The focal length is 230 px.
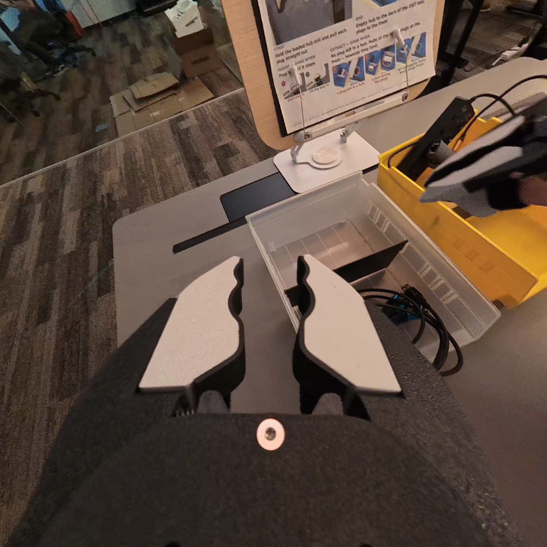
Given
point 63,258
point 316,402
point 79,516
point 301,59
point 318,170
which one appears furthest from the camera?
point 63,258

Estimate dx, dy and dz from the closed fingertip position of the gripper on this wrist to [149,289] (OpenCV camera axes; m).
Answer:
(-0.248, 0.040, 0.316)

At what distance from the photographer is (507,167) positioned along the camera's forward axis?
192mm

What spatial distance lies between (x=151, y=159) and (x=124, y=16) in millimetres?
5358

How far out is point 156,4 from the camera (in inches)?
171.65

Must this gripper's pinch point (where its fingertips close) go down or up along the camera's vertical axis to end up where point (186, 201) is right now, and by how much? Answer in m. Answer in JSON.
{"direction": "up", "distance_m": 0.171}

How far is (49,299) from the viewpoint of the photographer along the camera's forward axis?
4.702 ft

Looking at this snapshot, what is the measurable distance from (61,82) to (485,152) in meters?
5.410

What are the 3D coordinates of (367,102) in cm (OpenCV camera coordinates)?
(16.6, -30.0, 40.3)

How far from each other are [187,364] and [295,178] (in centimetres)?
54.7

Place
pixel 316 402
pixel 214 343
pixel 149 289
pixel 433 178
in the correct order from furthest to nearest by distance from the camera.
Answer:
pixel 149 289
pixel 316 402
pixel 433 178
pixel 214 343

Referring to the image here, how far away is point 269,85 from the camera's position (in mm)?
354

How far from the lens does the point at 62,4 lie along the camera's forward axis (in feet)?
14.099

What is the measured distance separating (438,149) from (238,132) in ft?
6.547

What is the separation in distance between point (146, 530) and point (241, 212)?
0.521 meters

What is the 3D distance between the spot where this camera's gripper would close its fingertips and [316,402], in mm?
254

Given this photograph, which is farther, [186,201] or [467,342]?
[186,201]

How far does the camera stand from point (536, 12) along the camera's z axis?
6.727ft

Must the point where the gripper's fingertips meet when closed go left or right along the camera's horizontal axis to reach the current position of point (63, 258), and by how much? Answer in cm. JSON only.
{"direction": "left", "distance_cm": 145.8}

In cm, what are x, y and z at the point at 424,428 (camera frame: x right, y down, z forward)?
(3.6, 3.7, 5.4)

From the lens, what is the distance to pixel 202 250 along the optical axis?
0.488 metres

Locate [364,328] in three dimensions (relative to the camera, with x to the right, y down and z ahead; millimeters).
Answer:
(32, 19, 81)

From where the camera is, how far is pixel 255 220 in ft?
1.253

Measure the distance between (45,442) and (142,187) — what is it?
1.650 metres

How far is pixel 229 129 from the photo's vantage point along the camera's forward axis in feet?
6.685

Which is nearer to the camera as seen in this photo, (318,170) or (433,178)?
(433,178)
